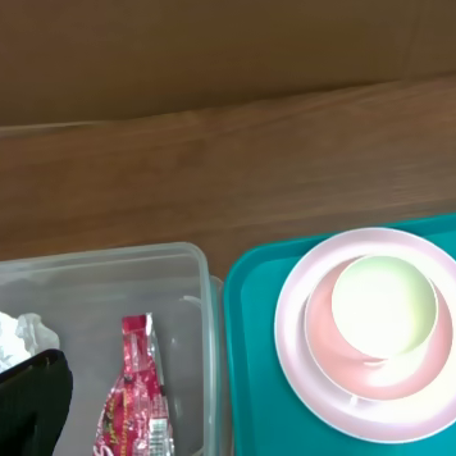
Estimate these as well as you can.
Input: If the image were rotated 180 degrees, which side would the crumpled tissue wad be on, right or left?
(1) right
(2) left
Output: 1
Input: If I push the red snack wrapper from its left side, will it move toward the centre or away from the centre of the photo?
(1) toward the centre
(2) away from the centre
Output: 1
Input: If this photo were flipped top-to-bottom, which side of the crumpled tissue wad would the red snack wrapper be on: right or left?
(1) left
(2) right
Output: 2
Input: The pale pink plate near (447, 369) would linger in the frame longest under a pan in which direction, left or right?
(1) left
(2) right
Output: 2
